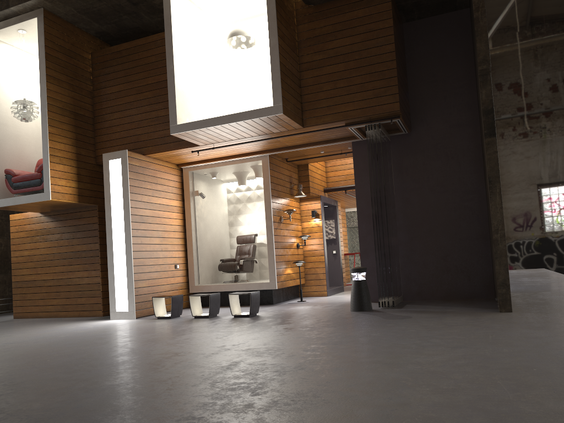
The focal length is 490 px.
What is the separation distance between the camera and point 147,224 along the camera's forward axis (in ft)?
30.5

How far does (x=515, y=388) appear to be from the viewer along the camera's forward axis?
2.96m

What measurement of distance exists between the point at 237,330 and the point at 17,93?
7267 millimetres

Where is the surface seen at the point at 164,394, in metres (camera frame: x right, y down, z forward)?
(-0.81, 1.09, 3.37)

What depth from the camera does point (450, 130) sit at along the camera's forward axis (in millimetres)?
8615

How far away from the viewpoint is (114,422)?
2.81m

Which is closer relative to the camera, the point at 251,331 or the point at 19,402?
the point at 19,402

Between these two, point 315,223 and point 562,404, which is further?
point 315,223

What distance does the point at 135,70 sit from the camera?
9.49m

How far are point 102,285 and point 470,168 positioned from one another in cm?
728

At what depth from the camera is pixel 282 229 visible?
33.4 ft

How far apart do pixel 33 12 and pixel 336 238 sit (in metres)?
7.98

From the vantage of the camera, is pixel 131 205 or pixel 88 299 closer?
pixel 131 205

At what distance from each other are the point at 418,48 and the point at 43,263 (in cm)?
860

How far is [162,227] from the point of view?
9.74 meters

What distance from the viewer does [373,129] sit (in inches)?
315

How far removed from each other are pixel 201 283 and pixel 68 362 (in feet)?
18.9

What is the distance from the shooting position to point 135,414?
2.93 m

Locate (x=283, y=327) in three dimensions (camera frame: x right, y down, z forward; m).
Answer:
(0.02, 1.19, 6.32)

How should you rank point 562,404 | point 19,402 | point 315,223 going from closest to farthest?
point 562,404 < point 19,402 < point 315,223

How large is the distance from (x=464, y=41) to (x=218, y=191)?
20.0ft

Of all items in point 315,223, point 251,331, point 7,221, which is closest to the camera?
point 251,331

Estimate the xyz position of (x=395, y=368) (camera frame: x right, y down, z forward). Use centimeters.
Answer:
(85, 100, 368)
